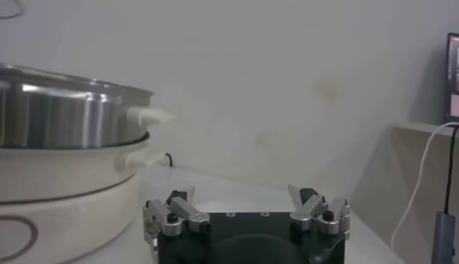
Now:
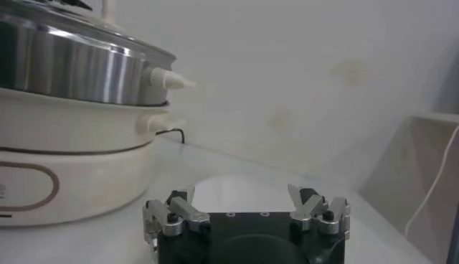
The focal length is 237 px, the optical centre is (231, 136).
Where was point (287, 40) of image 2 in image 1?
[267, 60]
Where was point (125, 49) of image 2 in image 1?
[101, 95]
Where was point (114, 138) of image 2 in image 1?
[94, 179]
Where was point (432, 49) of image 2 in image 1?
[403, 63]
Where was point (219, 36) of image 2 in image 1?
[200, 60]
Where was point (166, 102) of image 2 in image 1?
[147, 135]
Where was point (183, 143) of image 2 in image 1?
[171, 166]
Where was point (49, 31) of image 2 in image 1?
[24, 90]
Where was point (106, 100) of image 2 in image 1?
[84, 145]
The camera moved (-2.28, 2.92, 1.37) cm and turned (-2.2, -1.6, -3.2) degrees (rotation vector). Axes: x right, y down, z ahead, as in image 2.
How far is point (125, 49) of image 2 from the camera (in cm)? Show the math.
In image 1: (101, 95)
Lens distortion: small
With the camera's turn undone = (101, 95) rotated by (2.2, 1.6, 3.2) degrees = (111, 79)
Parallax in y = 79 - 49 = 30 px
Pixels from centre = 79 - 136 = -57 px
Depth = (focal length * move down - pixels from centre * move ahead) / parallax = (237 * 2.92 - (-57) * 1.37) / 30 = (692.04 - (-78.09)) / 30 = 770.13 / 30 = 25.7 cm
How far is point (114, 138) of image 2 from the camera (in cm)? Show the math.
In image 1: (94, 179)
Lens distortion: small
With the camera's turn undone = (94, 179) rotated by (2.2, 1.6, 3.2) degrees = (102, 162)
Parallax in y = 162 - 138 = 24 px
Pixels from centre = 162 - 136 = 26 px
Depth = (focal length * move down - pixels from centre * move ahead) / parallax = (237 * 2.92 - 26 * 1.37) / 24 = (692.04 - 35.62) / 24 = 656.42 / 24 = 27.4 cm
